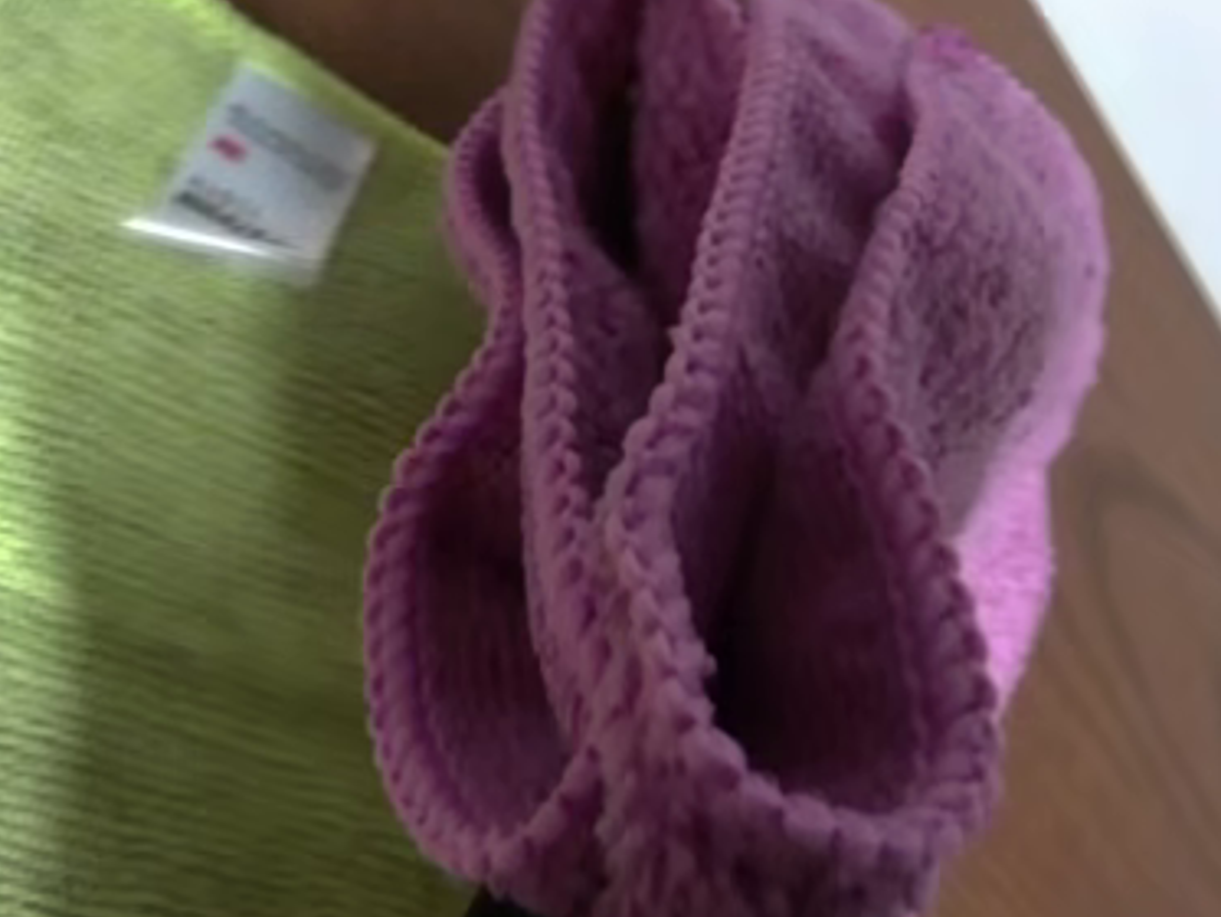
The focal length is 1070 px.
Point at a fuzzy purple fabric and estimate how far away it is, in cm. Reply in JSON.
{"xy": [679, 784], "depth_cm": 6.3}
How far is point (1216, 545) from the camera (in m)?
0.375
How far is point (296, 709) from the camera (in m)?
0.187
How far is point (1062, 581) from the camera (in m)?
0.324
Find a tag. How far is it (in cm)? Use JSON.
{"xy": [256, 198], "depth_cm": 18.9}
